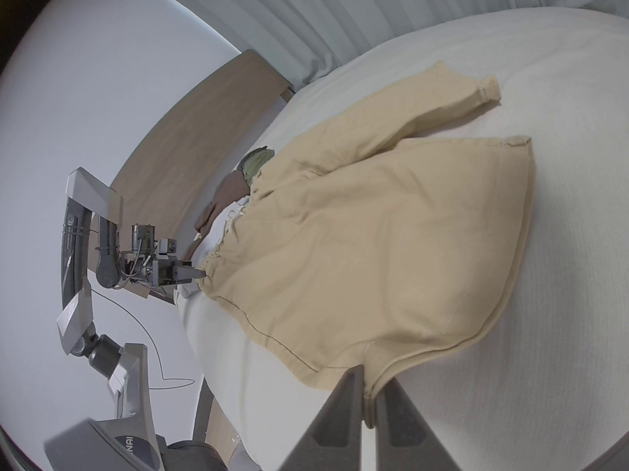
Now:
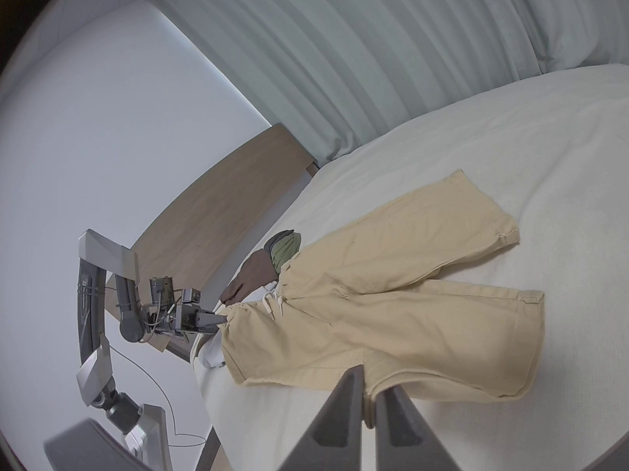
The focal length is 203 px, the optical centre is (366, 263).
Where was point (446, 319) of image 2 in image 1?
[421, 157]
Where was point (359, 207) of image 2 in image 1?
[335, 110]
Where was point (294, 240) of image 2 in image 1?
[267, 154]
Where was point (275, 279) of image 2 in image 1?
[247, 194]
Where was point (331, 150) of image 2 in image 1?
[307, 72]
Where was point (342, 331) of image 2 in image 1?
[309, 203]
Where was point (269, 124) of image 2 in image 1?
[239, 51]
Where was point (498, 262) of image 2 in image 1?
[479, 120]
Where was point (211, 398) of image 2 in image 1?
[190, 323]
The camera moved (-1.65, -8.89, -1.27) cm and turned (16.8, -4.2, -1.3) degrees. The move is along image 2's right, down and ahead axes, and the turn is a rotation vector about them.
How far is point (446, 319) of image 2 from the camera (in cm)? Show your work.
Match in image 1: (421, 157)
Lens distortion: too large to triangulate
Depth by eye ≈ 17.4 cm
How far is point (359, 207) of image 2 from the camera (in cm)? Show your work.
Match in image 1: (335, 110)
Lens distortion: too large to triangulate
Depth by eye ≈ 52.3 cm
